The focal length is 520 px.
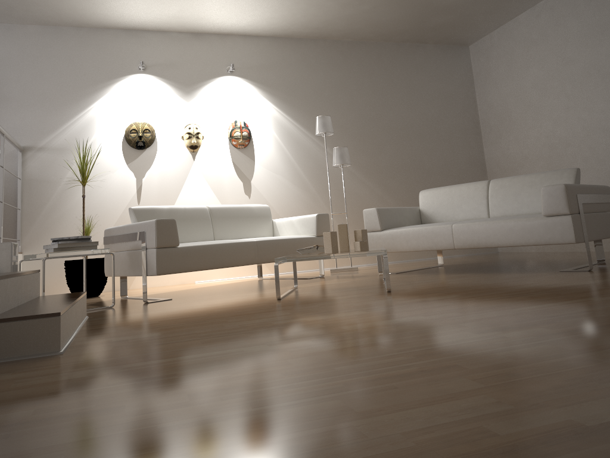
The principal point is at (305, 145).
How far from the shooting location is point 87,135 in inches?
215

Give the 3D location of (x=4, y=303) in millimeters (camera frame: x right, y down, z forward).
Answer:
(-1261, 661, 2189)

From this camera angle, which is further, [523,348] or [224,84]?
[224,84]

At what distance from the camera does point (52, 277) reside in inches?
201

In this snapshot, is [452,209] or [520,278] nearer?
[520,278]

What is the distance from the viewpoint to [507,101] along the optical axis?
6510mm

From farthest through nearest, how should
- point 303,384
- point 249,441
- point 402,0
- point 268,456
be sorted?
point 402,0 → point 303,384 → point 249,441 → point 268,456

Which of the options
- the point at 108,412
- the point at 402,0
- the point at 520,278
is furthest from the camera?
the point at 402,0

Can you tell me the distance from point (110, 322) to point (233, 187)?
123 inches

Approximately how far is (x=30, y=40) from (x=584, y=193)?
5349mm

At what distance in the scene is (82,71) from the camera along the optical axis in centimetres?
556

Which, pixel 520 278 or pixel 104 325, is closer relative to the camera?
pixel 104 325

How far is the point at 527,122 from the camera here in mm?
6185

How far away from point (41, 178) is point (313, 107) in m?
3.06

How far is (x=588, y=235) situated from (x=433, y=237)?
1.09 meters

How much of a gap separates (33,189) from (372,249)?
11.8ft

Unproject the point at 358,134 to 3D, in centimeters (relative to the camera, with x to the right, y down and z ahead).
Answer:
(66, -14, 643)

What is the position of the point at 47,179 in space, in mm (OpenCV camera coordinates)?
(-2596, 340, 5255)

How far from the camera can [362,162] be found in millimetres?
6372

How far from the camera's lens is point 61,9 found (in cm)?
521

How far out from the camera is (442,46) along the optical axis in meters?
7.08

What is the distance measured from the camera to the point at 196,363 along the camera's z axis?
1.60 meters

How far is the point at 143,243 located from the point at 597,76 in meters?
4.59
